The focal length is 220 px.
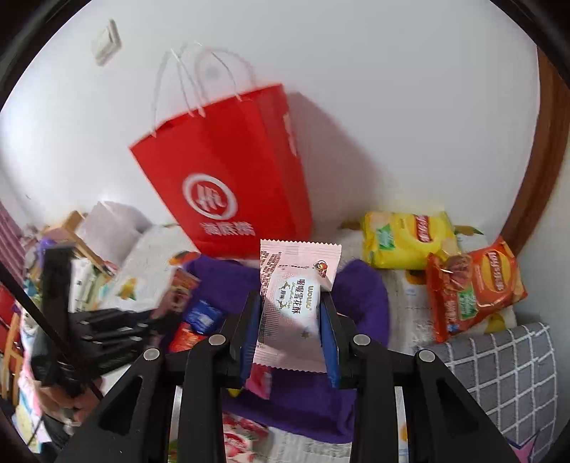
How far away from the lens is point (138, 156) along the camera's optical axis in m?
0.257

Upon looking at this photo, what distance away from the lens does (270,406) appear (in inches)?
8.55

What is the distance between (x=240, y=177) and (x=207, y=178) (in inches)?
1.92

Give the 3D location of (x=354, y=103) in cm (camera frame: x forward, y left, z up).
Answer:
(26.0, -9.4, 20.1)

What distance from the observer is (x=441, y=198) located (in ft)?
1.107

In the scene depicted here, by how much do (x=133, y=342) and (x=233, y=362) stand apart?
0.137 m

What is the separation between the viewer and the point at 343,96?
10.06 inches

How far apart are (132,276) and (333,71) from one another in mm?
597

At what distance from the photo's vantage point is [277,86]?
25.4cm

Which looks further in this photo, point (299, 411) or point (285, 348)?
point (299, 411)

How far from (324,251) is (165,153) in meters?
0.259

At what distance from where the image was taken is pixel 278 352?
0.335 feet

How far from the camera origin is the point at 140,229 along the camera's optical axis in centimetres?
60.1

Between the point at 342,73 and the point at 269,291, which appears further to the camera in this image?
the point at 342,73

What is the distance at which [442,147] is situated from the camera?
0.878 ft

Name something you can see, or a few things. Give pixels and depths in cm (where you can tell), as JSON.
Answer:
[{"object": "grey checked cushion", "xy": [505, 367]}, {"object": "pale pink snowflake-crisp packet", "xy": [295, 302], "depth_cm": 10.6}]

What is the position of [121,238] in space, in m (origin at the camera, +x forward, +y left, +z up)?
(0.524, 0.509, 0.011)

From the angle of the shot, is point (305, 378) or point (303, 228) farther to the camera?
point (303, 228)
